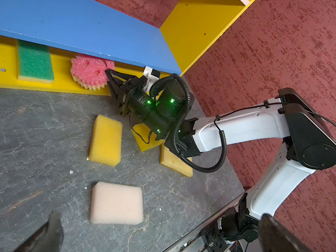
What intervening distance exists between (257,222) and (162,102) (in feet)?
1.137

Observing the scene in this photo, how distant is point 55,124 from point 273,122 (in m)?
0.447

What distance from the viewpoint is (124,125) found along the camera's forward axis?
571mm

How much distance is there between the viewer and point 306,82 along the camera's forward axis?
72.0cm

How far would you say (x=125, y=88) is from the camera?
0.437 m

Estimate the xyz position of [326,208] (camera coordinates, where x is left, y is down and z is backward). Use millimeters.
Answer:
(-542, 260, -714)

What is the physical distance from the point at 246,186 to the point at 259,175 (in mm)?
80

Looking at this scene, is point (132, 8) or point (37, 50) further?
point (132, 8)

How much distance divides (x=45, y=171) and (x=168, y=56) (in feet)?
1.535

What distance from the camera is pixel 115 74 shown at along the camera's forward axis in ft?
1.605

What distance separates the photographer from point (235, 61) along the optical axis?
0.884 m

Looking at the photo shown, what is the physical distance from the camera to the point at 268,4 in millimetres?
781

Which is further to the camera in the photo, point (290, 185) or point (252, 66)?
point (252, 66)

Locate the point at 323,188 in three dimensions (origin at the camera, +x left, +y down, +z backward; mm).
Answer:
(-535, 198, -717)

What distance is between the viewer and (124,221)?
16.39 inches

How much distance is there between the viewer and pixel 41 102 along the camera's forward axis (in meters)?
0.441

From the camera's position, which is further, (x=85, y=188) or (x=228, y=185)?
(x=228, y=185)
